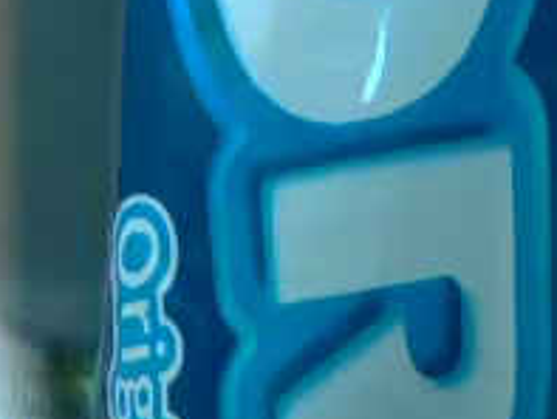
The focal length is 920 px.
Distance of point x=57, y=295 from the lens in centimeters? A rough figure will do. 15
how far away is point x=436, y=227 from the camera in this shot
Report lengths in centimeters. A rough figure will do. 6
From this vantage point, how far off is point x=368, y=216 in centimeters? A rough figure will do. 6
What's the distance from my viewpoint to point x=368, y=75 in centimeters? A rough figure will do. 6
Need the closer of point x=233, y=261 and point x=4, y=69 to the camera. point x=233, y=261
